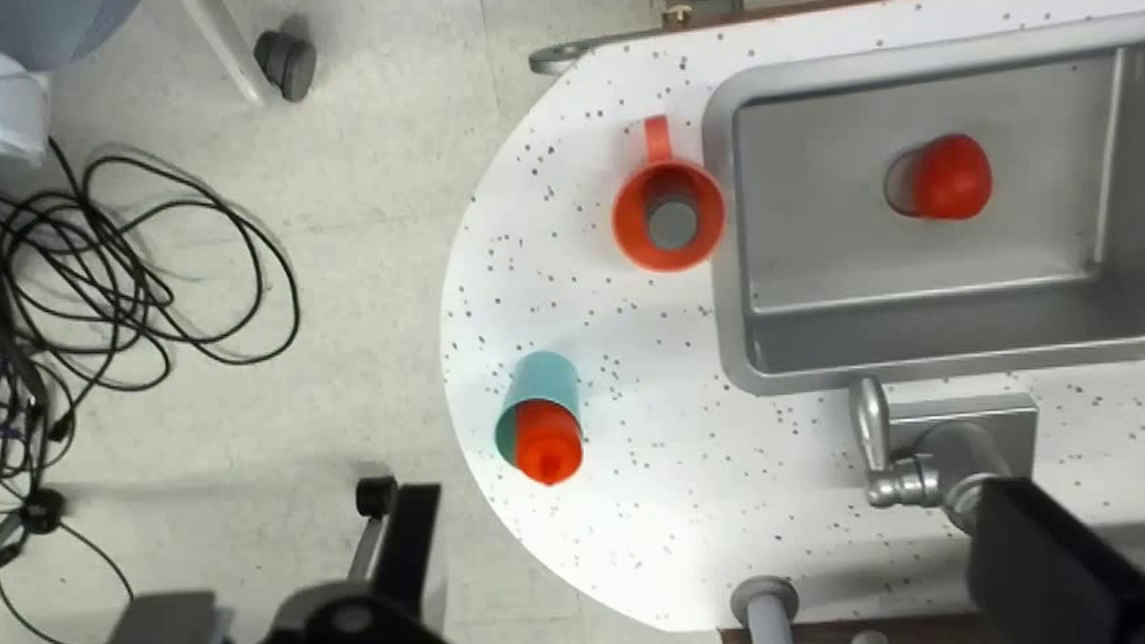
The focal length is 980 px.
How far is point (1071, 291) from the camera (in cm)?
58.5
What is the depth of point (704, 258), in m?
0.49
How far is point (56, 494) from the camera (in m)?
1.37
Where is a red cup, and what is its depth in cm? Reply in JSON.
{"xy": [671, 207], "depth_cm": 46.4}
